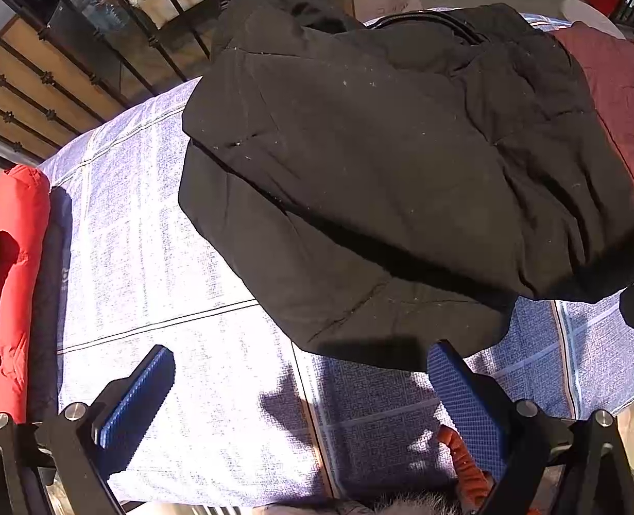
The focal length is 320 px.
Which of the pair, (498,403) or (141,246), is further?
(141,246)

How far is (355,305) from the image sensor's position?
324 millimetres

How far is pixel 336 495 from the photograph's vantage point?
0.30 meters

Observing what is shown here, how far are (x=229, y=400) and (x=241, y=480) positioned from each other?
4.45 inches

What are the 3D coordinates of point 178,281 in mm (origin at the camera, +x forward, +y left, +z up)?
(374, 176, -32)

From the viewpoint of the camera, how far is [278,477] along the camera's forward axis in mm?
306

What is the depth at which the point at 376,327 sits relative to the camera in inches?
12.52

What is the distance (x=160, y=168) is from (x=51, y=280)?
275 millimetres

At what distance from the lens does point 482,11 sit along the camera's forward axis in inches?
12.81

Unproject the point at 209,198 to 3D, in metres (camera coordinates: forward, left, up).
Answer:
(0.373, 0.134, 0.074)

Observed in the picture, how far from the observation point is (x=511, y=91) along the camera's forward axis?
0.28 meters

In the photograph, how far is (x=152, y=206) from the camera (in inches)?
16.04

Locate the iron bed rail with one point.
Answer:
[44, 77]

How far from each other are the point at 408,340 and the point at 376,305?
2.00 inches

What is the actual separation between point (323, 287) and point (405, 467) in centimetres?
23.2

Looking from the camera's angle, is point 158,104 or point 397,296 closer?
point 397,296

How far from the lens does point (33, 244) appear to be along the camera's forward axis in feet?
1.07

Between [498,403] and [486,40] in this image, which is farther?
[486,40]
